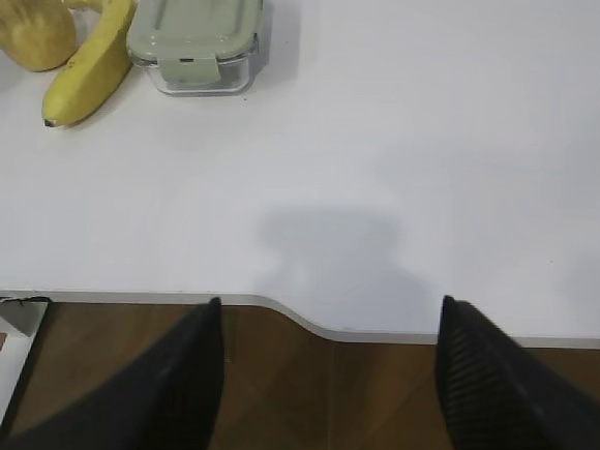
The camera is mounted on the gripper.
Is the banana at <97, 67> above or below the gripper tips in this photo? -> above
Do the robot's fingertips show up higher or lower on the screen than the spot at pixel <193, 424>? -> higher
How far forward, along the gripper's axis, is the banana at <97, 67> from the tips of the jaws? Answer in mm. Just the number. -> 352
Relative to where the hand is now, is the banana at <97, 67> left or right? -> left
